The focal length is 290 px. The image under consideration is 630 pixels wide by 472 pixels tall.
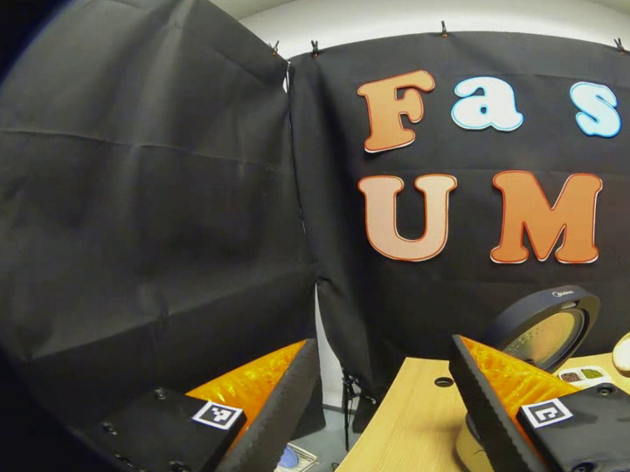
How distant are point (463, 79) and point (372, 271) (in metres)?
0.870

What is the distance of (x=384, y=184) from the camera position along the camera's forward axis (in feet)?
3.007

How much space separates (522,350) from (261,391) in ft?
1.378

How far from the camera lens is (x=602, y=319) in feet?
1.605

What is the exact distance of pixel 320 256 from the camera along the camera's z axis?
110.7cm

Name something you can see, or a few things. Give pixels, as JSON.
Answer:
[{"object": "table", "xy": [396, 465]}]

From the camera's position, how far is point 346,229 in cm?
108.0

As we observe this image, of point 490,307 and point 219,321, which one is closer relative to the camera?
point 219,321

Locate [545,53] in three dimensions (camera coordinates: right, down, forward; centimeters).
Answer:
(74.3, -73.1, 50.2)

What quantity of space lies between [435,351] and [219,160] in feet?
3.391

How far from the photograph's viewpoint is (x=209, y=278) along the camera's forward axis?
2.066ft

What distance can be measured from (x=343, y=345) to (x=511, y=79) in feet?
4.468

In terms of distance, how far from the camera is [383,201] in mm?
934

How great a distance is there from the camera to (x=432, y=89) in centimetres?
77.2

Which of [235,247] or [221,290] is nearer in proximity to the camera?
[221,290]

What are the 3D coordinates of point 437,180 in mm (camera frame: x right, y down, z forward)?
(382, -202, 802)

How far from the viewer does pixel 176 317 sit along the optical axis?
1.694 ft

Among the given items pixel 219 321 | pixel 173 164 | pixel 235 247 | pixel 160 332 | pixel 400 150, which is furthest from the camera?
pixel 400 150
